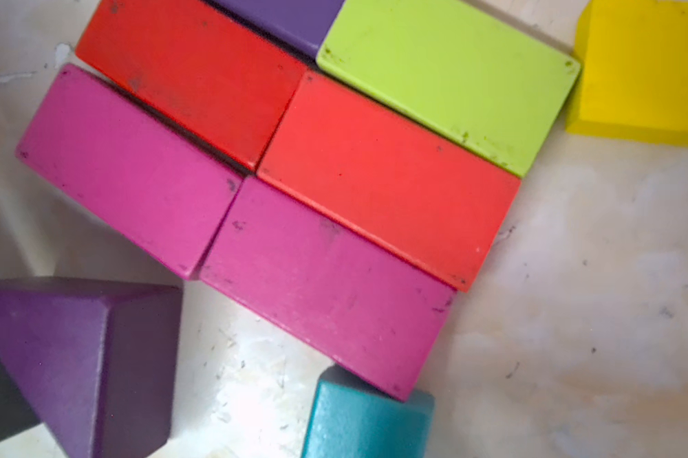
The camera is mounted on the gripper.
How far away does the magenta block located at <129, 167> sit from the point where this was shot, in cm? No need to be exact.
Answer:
I'd estimate 12 centimeters.
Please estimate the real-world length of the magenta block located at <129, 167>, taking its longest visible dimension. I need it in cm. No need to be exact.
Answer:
close to 6 centimeters
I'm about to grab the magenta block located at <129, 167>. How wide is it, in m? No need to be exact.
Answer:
Around 0.03 meters across.
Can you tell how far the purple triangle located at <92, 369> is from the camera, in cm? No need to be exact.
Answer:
Depth: 11 centimeters.
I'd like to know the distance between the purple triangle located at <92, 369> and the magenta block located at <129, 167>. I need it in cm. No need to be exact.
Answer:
Estimated: 5 centimeters.
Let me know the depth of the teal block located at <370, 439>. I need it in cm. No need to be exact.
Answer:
I'd say 11 centimeters.
